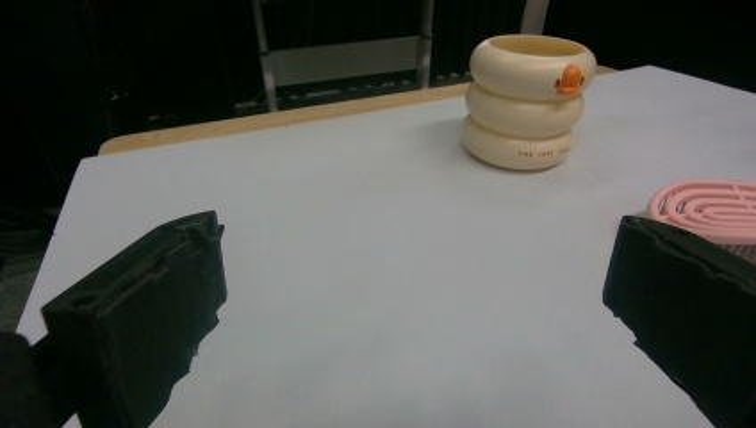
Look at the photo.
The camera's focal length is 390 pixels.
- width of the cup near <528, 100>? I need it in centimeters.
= 9.6
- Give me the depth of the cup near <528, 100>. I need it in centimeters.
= 31.2
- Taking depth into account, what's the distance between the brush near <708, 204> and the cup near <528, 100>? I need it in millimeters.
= 142
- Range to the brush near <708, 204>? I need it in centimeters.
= 25.7
